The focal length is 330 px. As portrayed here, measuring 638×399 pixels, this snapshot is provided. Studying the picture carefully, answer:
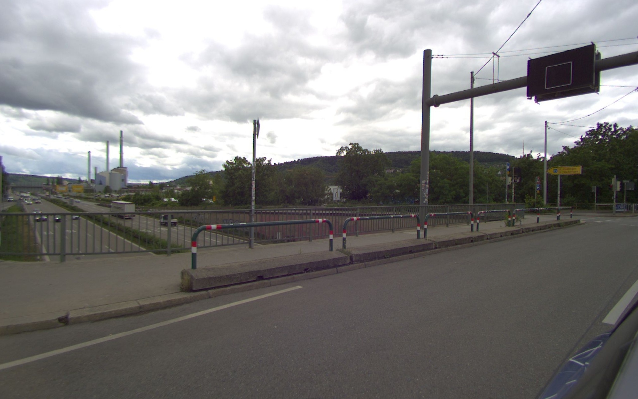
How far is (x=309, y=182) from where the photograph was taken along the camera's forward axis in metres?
71.2

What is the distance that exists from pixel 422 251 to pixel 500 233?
17.0 ft

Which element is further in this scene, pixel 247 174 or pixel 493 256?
pixel 247 174

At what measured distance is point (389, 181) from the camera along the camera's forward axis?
166ft

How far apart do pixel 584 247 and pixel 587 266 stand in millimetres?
3439

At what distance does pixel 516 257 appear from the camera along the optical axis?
8.20 meters

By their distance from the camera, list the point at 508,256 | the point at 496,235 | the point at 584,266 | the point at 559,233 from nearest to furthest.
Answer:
1. the point at 584,266
2. the point at 508,256
3. the point at 496,235
4. the point at 559,233

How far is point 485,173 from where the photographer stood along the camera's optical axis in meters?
51.4

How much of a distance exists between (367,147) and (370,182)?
6.45 m

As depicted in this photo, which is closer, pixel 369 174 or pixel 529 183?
pixel 529 183

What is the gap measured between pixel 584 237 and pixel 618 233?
2.98 m

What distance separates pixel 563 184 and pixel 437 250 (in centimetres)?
5669

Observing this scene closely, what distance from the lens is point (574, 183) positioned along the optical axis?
44.6 m

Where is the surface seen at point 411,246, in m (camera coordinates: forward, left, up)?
(8.47, -2.48, -1.26)

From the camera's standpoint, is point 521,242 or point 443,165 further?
point 443,165

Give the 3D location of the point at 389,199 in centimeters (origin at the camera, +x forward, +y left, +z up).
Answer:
(5074, -1157, -50)

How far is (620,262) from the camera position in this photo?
759 centimetres

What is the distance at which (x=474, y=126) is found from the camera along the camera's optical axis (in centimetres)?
2826

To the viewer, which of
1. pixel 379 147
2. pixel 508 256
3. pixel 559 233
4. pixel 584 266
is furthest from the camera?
pixel 379 147

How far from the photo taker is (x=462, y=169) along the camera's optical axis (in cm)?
4439

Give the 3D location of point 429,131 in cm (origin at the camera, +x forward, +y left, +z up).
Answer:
(1482, -515, 276)

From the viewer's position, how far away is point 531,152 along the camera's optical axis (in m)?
45.6

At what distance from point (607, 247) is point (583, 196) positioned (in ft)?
153
